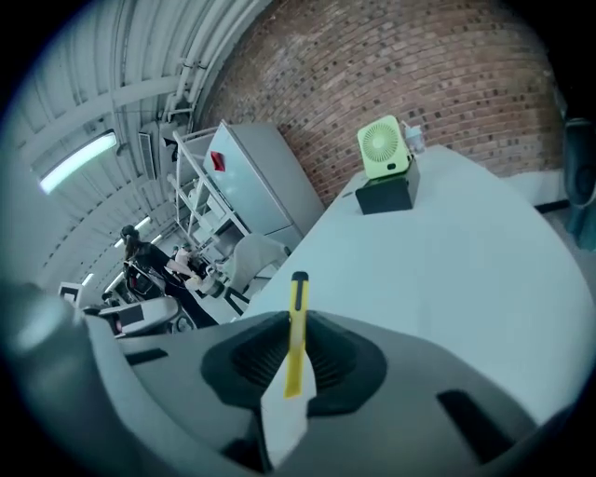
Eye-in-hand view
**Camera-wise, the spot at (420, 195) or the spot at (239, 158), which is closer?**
The spot at (420, 195) is the nearer one.

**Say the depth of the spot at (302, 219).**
Estimated at 108.9 centimetres.

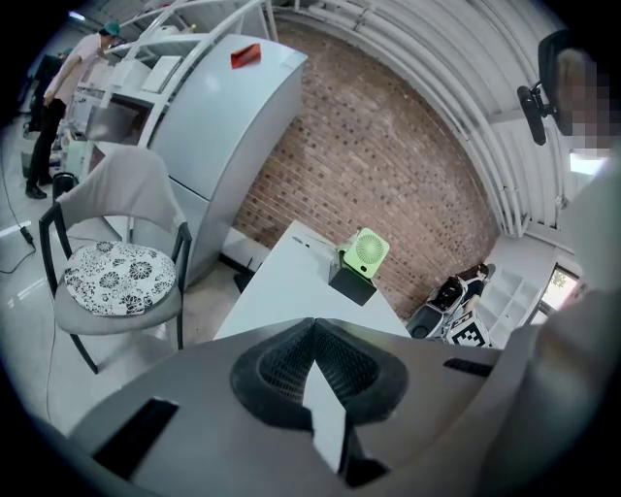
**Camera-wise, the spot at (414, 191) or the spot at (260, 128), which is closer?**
The spot at (260, 128) is the nearer one.

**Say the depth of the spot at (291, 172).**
Estimated at 110.8 centimetres.

